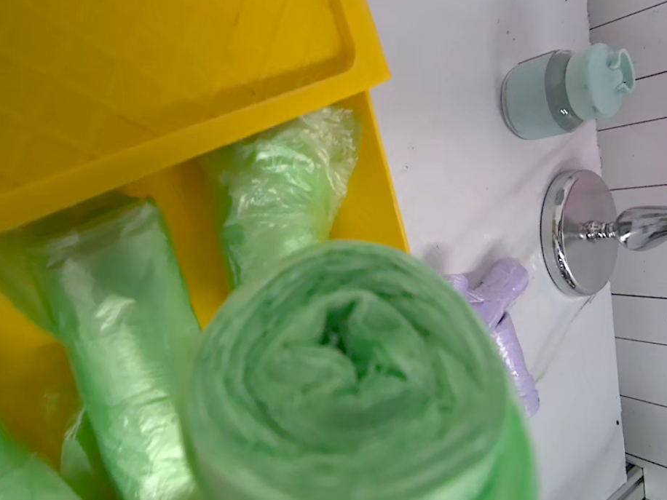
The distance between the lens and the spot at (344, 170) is 16.3 centimetres.
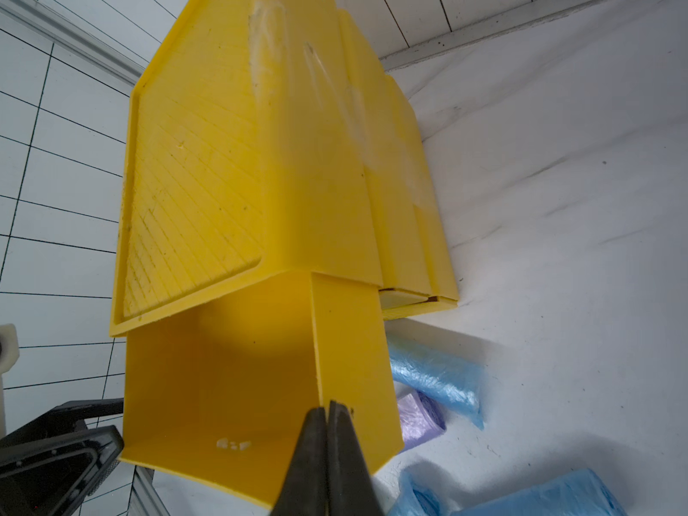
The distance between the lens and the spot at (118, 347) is 54.8 centimetres.
